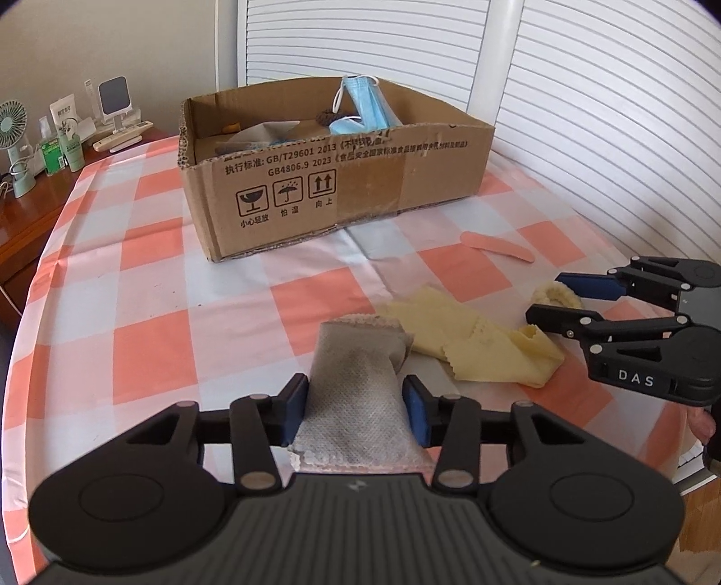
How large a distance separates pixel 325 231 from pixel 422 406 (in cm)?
17.3

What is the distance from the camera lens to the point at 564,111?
1.150 ft

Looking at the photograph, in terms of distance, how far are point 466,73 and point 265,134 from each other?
0.379 meters

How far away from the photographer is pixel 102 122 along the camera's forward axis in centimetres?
53.5

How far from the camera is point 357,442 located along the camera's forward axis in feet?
0.400

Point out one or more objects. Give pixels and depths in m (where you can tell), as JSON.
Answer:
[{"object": "grey fabric pouch", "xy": [356, 387], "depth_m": 0.134}, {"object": "yellow cloth", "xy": [469, 333], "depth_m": 0.193}, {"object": "cardboard box", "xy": [343, 189], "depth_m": 0.231}, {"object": "small fan", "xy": [14, 131]}, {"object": "blue face mask", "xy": [363, 108], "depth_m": 0.276}]

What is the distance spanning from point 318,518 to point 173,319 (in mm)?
179

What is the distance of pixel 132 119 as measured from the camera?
551mm

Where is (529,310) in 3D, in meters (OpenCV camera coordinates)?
(0.114, 0.006, 0.201)

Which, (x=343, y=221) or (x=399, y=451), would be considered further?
(x=343, y=221)

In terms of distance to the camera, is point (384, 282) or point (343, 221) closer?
point (384, 282)

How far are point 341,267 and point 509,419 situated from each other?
0.540 ft

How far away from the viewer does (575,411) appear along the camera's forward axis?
16.2cm

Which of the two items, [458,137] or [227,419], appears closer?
[227,419]

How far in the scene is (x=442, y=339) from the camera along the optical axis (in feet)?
0.618

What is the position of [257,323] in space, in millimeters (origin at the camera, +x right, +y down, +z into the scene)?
(-59, 13, 194)

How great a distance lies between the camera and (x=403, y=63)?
0.508m

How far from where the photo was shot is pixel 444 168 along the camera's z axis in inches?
10.23
